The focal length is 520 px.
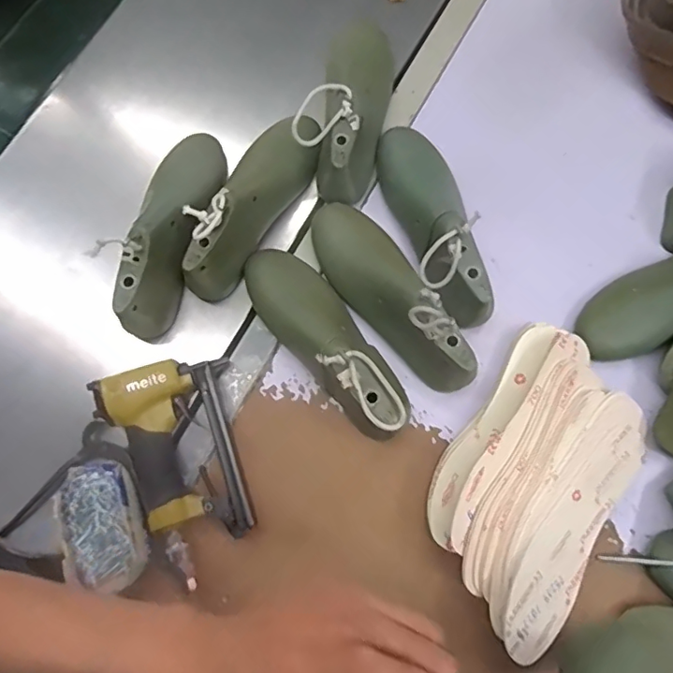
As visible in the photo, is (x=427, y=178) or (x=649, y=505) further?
(x=427, y=178)

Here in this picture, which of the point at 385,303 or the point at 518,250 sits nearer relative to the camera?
the point at 385,303

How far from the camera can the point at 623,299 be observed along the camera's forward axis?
582 millimetres

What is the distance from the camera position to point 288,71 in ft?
2.306

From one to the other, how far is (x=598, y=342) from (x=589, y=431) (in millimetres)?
108

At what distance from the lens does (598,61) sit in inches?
26.26

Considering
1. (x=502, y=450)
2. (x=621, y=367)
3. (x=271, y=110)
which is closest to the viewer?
(x=502, y=450)

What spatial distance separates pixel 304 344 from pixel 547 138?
403mm

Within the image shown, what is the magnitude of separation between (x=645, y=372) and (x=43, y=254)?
0.712 m

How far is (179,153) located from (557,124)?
0.473 meters

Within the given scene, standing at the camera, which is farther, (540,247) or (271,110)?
(271,110)

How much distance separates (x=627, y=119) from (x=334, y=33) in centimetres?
39.7

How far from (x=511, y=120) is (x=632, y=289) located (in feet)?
0.858

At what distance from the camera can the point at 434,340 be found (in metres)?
0.518

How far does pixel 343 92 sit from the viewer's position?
0.566 m

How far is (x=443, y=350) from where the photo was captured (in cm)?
51.6

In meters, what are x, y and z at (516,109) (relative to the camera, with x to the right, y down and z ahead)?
(0.231, -0.291, 0.668)

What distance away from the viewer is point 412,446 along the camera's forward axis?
0.571 meters

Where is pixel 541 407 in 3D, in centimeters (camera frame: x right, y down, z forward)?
(21.1, 7.3, 53.7)

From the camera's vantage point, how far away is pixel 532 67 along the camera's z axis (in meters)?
0.677

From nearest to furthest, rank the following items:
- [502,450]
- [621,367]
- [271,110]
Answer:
[502,450] < [621,367] < [271,110]

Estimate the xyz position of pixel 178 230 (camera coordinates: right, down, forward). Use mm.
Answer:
(-176, -118, 579)

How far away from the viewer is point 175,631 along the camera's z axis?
314 mm
